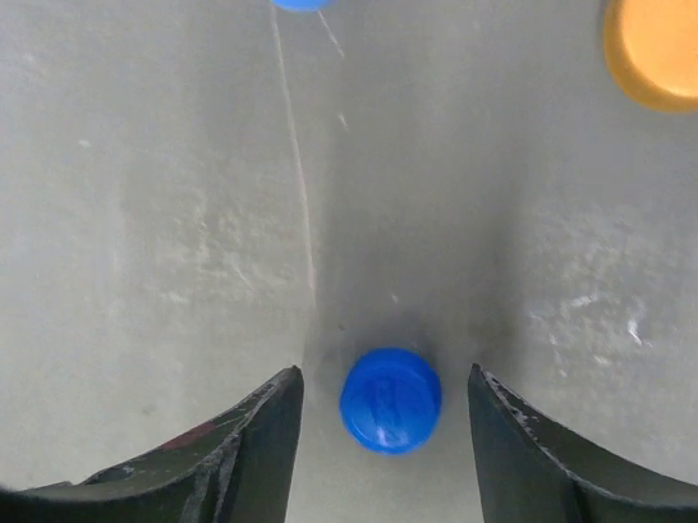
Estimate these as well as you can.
Operator: Looking at the picture, what's the actual width of the blue cap at column 391, row 395 (cm)?
Robot: about 2.9 cm
Operator: Tell me the distance between the orange cap at column 678, row 54 and the blue cap at column 391, row 395. In cm, please.
Robot: about 11.3 cm
